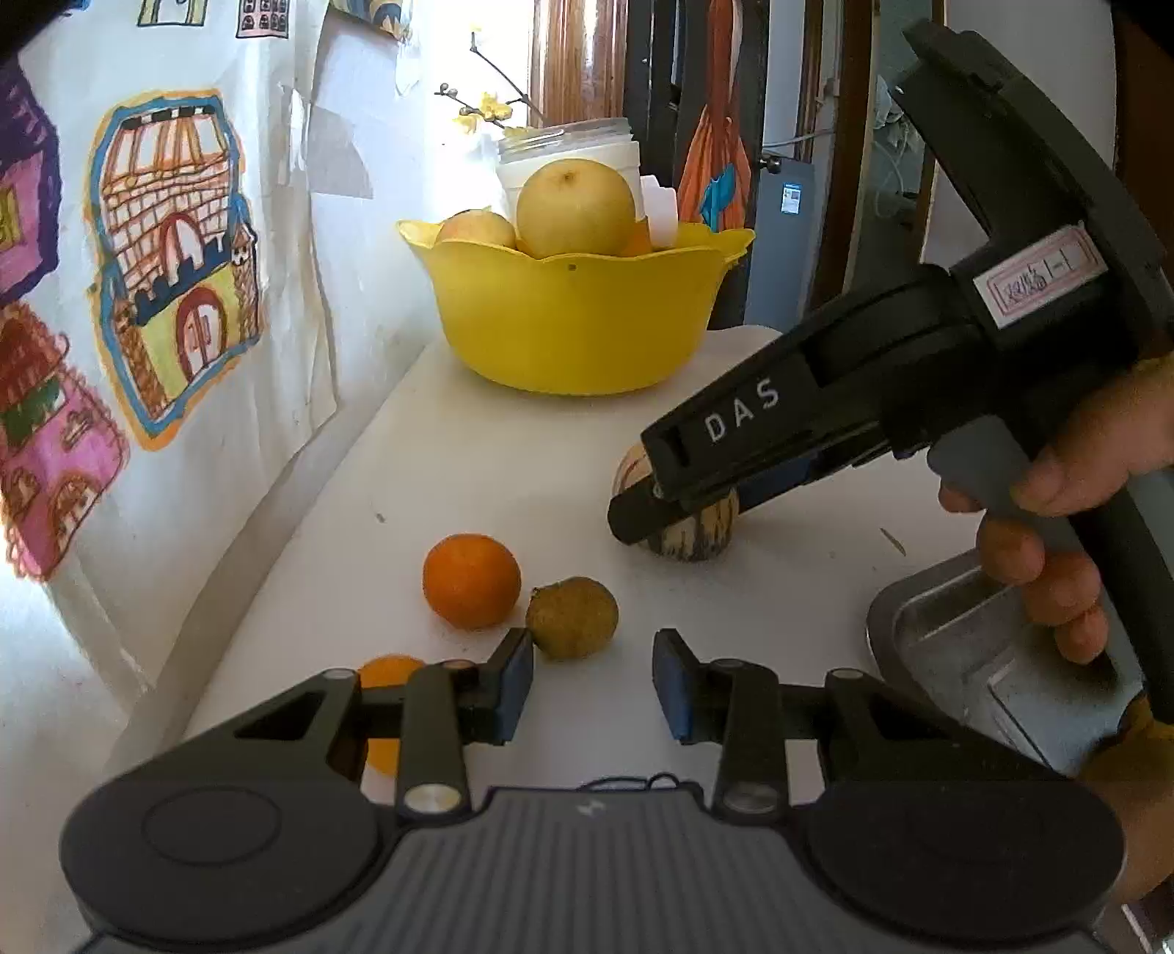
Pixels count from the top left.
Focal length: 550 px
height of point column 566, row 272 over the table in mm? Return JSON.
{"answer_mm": 86}

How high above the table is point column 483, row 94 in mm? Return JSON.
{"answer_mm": 186}

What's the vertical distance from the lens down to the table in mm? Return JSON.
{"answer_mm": 141}

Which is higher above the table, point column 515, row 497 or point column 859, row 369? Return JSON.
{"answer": "point column 859, row 369"}

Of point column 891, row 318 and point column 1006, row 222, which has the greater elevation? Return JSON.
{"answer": "point column 1006, row 222"}

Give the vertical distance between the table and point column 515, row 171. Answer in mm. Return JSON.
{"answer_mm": 131}

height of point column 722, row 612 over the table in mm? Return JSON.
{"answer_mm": 0}

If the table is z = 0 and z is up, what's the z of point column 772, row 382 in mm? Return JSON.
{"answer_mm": 100}

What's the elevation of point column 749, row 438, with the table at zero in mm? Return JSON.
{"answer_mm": 86}

